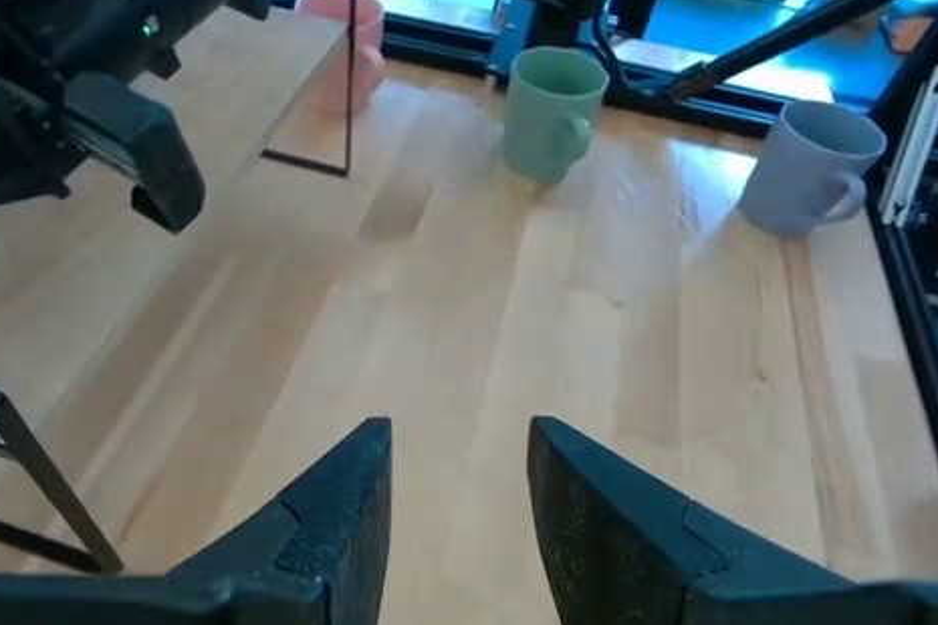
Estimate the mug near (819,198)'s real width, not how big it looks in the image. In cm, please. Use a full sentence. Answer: The width across the mug near (819,198) works out to 9.5 centimeters.
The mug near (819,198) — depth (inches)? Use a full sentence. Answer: The distance from the camera to the mug near (819,198) is 22.6 inches.
